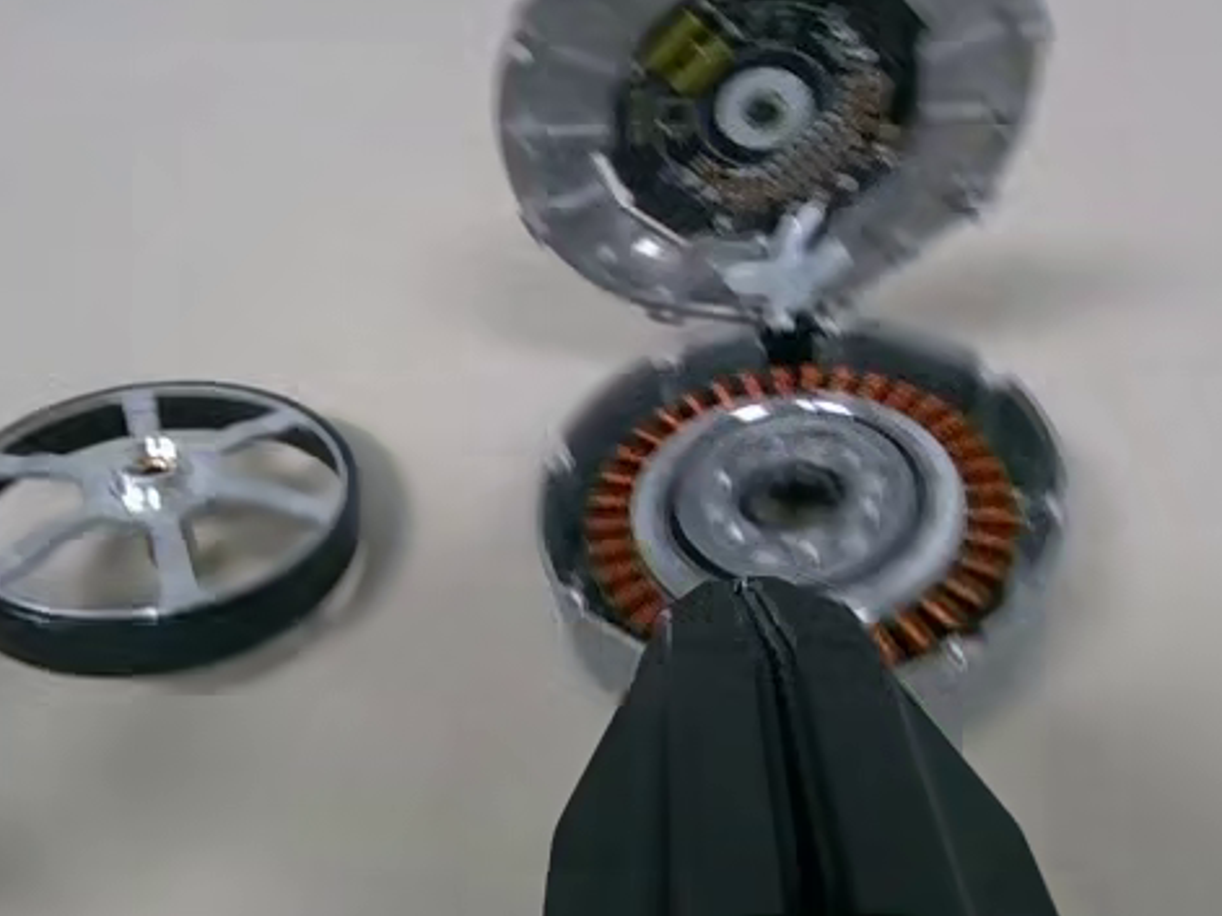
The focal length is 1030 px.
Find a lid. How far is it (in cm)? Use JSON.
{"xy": [766, 84], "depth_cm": 17.6}
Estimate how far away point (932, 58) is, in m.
0.172
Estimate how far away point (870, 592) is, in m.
0.171
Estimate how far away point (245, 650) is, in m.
0.201
